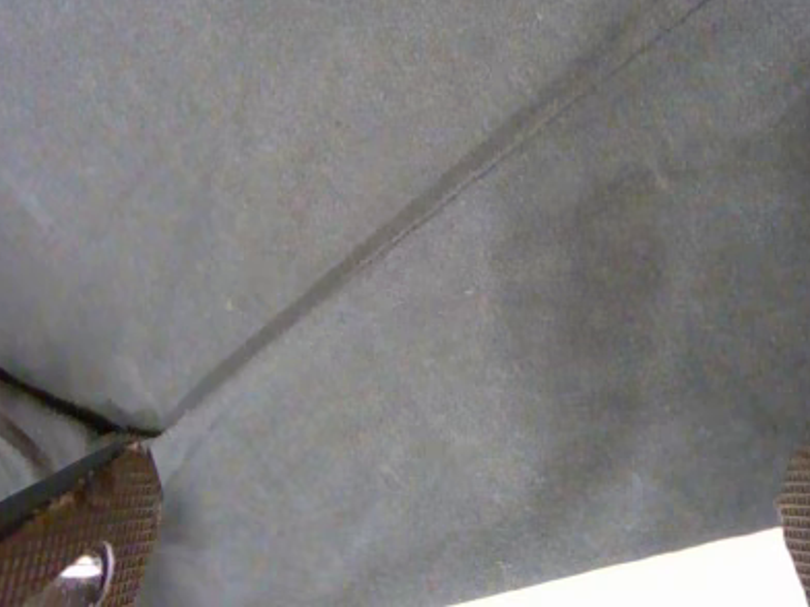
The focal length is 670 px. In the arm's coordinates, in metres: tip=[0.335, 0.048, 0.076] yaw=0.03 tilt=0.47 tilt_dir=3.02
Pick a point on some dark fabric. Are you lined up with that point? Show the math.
Dark fabric: pixel (519, 193)
Going straight down, the gripper lands at: (626, 264)
Offset right in the image ≈ -0.030 m
Offset up in the image ≈ 0.014 m
Image right, in the arm's axes = (cos(yaw), sin(yaw)) = (cos(0.03), sin(0.03)) = (1.000, 0.030)
Image up, in the arm's axes = (-sin(yaw), cos(yaw)) = (-0.030, 1.000)
Move = offset right × image right + offset up × image up = -0.030 × (1.000, 0.030) + 0.014 × (-0.030, 1.000) = (-0.030, 0.013) m
Goal = tip + move = (0.335, 0.048) + (-0.030, 0.013) = (0.305, 0.061) m
Length of the move = √((-0.030)² + 0.013²) = 0.033 m
Lined up (within 0.02 m)? 0.033 ≥ 0.02, so no
